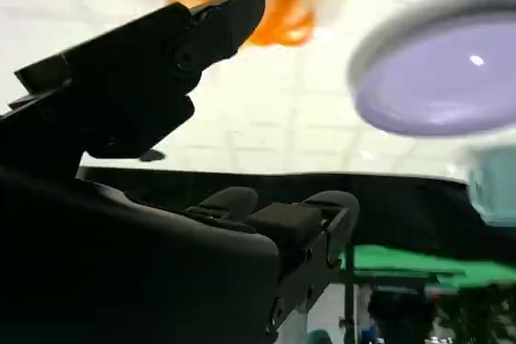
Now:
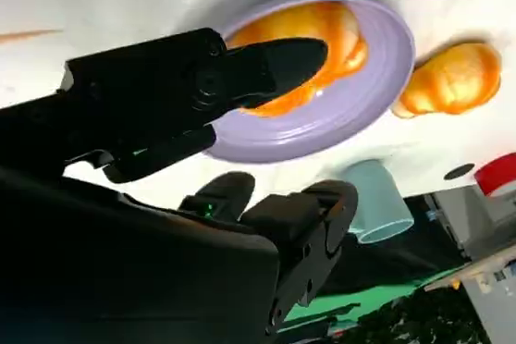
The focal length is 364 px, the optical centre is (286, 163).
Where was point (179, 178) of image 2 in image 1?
[335, 134]
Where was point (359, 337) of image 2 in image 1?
[454, 304]
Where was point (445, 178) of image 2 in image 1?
out of view
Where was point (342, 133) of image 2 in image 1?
[493, 123]
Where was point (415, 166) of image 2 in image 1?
out of view
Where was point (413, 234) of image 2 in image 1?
out of view
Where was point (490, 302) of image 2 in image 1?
out of view
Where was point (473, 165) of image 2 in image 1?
out of view
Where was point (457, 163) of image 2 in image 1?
out of view
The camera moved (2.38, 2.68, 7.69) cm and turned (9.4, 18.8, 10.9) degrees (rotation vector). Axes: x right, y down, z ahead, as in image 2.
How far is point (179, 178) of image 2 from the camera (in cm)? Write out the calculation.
Match in image 1: (335, 134)
Lens distortion: small
Without the rotation = (335, 134) rotated by (-9.4, -18.8, -10.9) degrees = (214, 197)
Parallax in x = 214 - 179 = 35 px
Pixels from centre = 214 - 286 = -72 px
Depth = (focal length * move right - pixels from centre * move ahead) / parallax = (364 * 2.38 - (-72) * 7.69) / 35 = (866.32 - (-553.68)) / 35 = 1420 / 35 = 40.6 cm
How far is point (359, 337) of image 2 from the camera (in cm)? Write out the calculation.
Match in image 1: (454, 304)
Lens distortion: small
Without the rotation = (454, 304) rotated by (-9.4, -18.8, -10.9) degrees = (359, 336)
Parallax in y = 336 - 337 = -1 px, too small to triangulate
Depth by eye ≈ 388.8 cm
